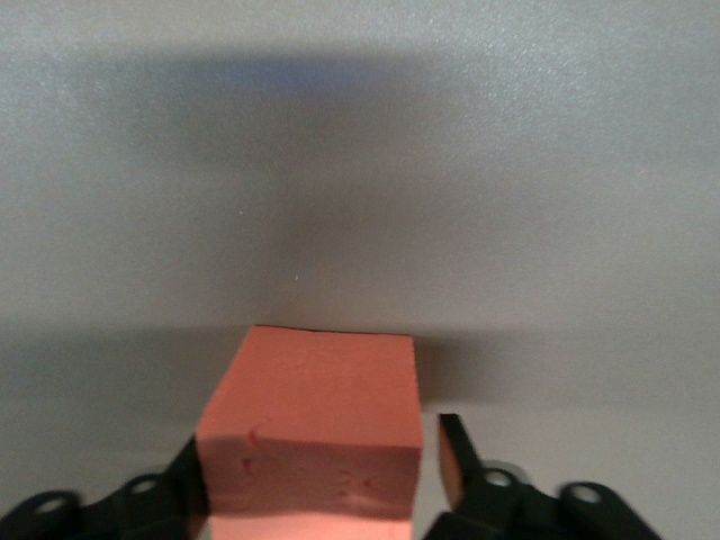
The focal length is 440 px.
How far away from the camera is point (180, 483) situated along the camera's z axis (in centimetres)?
11.6

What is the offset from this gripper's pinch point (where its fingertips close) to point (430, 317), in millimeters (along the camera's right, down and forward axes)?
(37, -42, 4)

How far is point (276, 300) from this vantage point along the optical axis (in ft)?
0.553

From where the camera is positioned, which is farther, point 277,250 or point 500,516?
point 277,250

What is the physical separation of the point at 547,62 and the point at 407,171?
5.4cm

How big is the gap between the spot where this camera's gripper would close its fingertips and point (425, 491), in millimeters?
71

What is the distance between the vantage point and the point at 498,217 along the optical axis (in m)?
0.152

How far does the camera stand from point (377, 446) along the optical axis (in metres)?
0.120

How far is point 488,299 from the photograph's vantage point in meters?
0.164

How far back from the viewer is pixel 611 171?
0.144 meters

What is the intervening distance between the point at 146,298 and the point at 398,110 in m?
0.119

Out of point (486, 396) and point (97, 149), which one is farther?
point (486, 396)

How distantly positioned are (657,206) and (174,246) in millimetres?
172

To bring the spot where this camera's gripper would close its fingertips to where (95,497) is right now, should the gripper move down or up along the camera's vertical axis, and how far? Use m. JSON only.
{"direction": "down", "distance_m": 0.053}

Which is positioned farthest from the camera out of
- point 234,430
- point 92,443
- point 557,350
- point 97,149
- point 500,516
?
point 92,443

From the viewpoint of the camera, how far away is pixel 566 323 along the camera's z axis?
166mm

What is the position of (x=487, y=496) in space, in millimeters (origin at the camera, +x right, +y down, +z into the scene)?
(30, 54, 103)

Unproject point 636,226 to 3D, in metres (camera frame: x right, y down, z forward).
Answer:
(0.096, -0.016, 0.151)

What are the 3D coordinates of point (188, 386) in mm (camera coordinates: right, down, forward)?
(-75, 49, 186)

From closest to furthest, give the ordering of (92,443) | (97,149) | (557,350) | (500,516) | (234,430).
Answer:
(500,516) < (234,430) < (97,149) < (557,350) < (92,443)

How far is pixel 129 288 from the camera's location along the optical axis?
169 mm

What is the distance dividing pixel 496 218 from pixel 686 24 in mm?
77

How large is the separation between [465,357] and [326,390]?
0.063 metres

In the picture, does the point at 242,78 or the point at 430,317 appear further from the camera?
the point at 430,317

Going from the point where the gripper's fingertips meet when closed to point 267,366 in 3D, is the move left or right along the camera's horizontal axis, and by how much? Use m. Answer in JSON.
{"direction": "left", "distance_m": 0.022}

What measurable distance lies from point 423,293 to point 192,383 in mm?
105

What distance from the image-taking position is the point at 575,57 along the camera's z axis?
13.2 centimetres
